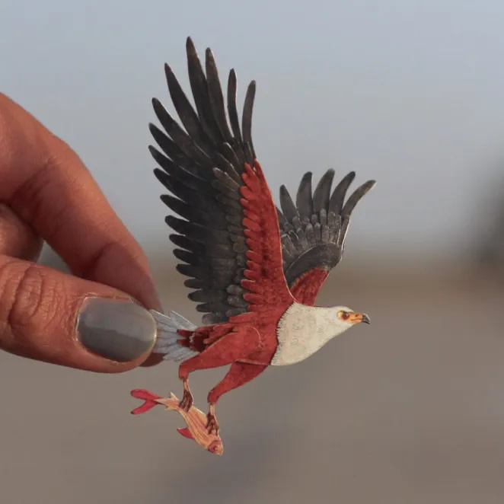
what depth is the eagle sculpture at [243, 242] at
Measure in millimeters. 128 mm.
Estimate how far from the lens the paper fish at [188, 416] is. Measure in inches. 5.5 in.
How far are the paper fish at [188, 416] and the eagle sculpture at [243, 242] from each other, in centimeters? 3.6 cm.
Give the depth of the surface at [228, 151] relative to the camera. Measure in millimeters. 124 mm.
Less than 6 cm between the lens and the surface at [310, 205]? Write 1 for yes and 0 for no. 0
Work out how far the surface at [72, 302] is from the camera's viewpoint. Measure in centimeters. 13.7 cm.
